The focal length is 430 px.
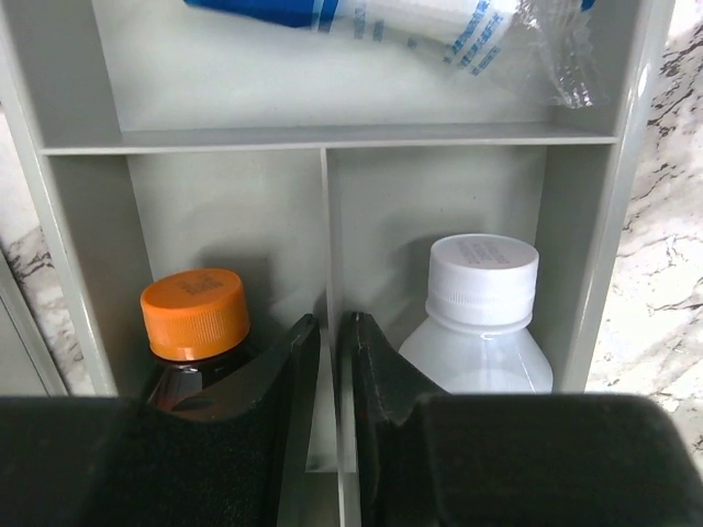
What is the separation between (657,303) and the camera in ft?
0.490

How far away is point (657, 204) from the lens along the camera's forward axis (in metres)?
0.136

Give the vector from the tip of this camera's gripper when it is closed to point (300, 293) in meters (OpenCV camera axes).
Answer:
(-0.012, -0.010, 0.001)

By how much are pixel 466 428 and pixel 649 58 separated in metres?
0.095

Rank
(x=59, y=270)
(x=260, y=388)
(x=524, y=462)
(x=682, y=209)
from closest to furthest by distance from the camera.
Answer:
(x=524, y=462)
(x=260, y=388)
(x=59, y=270)
(x=682, y=209)

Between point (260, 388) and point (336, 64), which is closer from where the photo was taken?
point (260, 388)

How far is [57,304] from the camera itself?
155mm

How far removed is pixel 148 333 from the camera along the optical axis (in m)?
0.119

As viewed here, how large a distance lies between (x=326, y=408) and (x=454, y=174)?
100 millimetres

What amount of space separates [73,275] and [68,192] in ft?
0.070

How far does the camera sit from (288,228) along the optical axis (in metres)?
0.141

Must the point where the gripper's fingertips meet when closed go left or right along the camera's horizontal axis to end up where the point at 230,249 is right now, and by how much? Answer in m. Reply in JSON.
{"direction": "left", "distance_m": 0.035}

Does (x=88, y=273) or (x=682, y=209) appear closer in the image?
(x=88, y=273)

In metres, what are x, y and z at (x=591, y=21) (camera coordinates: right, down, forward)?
(0.054, -0.056, 0.097)

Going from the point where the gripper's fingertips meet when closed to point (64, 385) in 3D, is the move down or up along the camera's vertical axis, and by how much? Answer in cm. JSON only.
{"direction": "down", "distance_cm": 2.8}

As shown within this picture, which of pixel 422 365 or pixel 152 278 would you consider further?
pixel 152 278

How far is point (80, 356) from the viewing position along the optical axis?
6.44 inches

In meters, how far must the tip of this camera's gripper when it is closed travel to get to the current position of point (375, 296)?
0.017

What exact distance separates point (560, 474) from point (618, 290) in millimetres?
141

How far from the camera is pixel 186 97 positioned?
0.126m

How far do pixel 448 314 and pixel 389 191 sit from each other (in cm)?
4.5

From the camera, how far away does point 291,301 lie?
15.2cm

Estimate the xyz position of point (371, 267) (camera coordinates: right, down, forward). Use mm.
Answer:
(5, -1, 146)

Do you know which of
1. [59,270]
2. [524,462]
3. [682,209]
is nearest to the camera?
[524,462]

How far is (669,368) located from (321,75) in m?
0.162

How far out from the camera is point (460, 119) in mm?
127

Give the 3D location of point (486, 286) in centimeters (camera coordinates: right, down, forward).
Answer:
(3.2, 0.4, 10.7)
